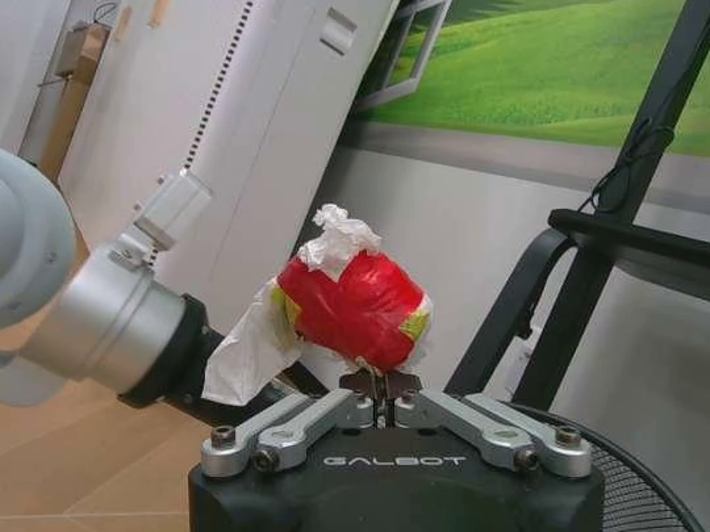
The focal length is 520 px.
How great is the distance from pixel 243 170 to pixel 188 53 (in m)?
0.376

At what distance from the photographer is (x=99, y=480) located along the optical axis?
0.736 metres

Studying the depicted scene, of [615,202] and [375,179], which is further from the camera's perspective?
[375,179]

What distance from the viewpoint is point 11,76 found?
9.226 feet

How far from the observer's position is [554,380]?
28.95 inches

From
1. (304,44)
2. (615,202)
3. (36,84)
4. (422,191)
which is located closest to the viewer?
(615,202)

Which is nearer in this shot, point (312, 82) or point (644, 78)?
point (644, 78)

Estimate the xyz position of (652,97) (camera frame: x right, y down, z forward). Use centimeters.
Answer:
(40.9, -23.2, 70.2)

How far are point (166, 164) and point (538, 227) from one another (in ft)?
2.545

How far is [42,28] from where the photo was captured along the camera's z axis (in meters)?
2.832

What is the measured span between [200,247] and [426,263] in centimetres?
49.1

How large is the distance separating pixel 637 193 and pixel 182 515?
2.566 feet

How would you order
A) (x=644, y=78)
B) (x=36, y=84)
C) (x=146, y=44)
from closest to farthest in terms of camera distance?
1. (x=644, y=78)
2. (x=146, y=44)
3. (x=36, y=84)

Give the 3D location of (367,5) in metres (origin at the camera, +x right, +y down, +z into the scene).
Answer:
(0.026, -0.551, 1.079)

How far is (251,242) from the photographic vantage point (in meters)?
1.094

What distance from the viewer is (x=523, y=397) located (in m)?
0.736

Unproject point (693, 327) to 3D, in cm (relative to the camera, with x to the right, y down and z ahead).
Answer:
(47.6, 8.7, 72.0)

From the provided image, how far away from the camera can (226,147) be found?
100.3cm

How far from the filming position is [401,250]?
1238 mm

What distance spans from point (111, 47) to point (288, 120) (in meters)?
1.815

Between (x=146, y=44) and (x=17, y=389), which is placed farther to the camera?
(x=146, y=44)

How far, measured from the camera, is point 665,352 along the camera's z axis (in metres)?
0.741

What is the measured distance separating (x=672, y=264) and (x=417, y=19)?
1159 mm
